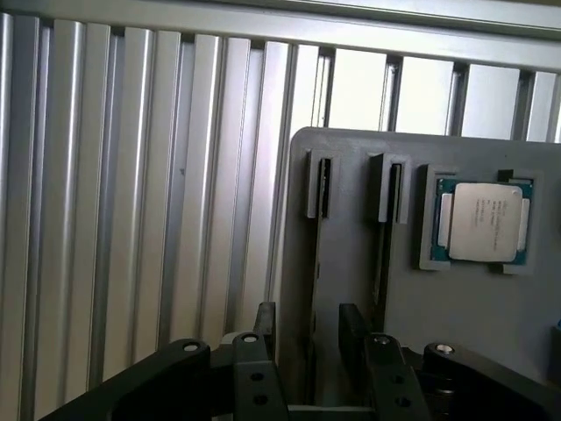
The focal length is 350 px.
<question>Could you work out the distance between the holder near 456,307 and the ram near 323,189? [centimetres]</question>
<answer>Roughly 10.8 cm</answer>
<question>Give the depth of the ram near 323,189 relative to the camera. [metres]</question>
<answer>Roughly 0.177 m</answer>
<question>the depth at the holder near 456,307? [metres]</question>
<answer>Roughly 0.201 m</answer>
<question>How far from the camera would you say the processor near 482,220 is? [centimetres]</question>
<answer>Roughly 18.5 cm</answer>
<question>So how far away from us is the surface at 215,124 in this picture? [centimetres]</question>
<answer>Roughly 20.1 cm</answer>
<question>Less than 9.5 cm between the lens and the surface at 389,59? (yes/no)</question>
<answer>No</answer>
